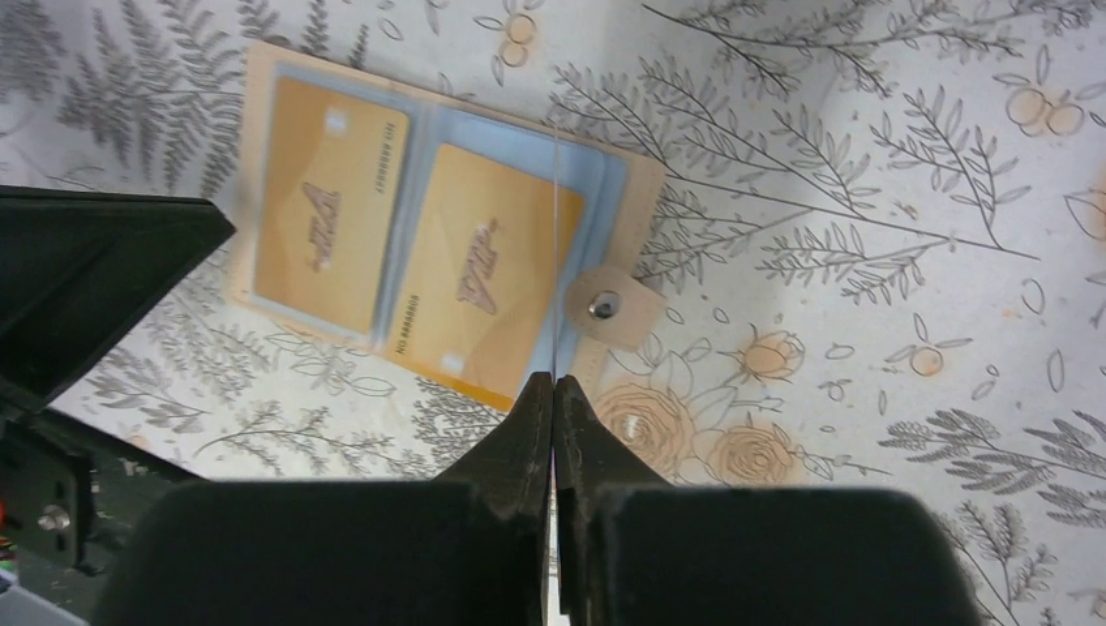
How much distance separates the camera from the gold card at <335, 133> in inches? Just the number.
8.0
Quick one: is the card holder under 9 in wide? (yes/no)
Yes
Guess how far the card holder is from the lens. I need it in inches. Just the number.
7.8
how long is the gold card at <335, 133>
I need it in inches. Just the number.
3.4
